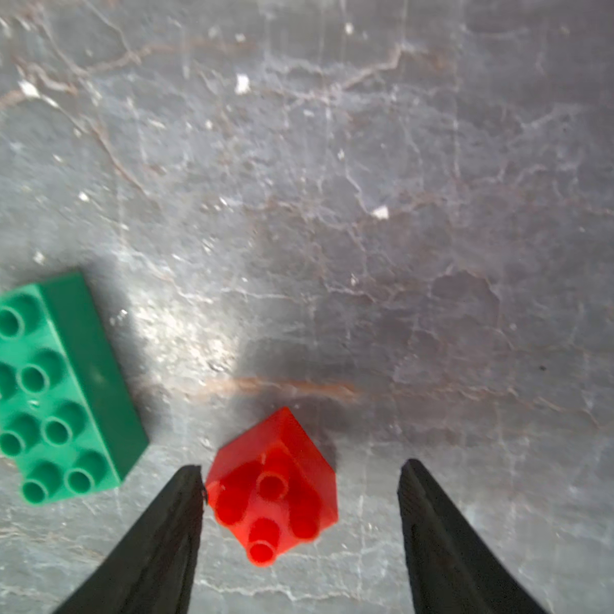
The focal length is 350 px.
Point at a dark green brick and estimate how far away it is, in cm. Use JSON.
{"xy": [47, 388], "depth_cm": 9.8}
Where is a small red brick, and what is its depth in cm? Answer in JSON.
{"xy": [273, 489], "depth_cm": 10.2}
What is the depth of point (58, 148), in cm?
10.6
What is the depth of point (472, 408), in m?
0.116
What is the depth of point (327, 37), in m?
0.095
